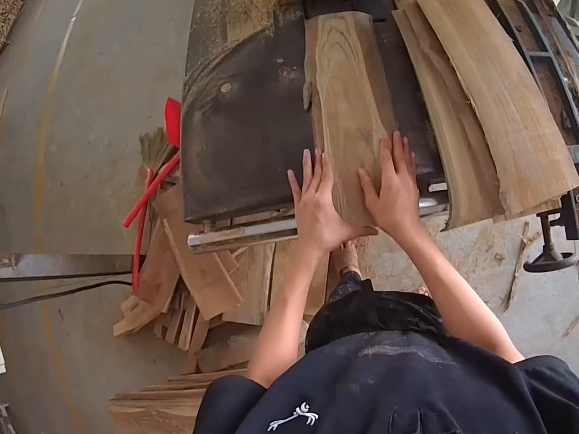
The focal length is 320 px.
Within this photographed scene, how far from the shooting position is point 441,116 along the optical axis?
0.492 metres

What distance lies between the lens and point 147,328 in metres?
1.629

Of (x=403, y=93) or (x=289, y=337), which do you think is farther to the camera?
(x=403, y=93)

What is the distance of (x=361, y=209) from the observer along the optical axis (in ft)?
1.763

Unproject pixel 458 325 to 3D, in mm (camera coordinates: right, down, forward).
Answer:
(237, 157, 385)

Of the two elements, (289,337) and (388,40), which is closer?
(289,337)

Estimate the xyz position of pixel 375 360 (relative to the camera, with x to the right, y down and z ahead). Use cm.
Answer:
(9.6, 16.8, 33.2)

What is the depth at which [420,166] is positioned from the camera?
545 millimetres

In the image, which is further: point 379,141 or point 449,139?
point 379,141

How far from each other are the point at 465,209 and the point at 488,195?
0.047 m

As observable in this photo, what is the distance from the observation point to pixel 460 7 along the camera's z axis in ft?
1.509

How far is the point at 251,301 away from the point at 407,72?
113.0 centimetres

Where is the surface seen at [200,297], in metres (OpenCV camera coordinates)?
(-0.399, 0.343, 1.315)

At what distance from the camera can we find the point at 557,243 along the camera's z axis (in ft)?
3.851

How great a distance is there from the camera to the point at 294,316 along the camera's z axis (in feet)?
1.541

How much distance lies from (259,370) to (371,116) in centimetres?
47.0

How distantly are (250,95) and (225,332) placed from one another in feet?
3.812

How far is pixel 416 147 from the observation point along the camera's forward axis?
1.781ft

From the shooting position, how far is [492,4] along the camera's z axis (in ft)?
1.666

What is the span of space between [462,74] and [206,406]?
629mm

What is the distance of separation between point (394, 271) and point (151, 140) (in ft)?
5.093
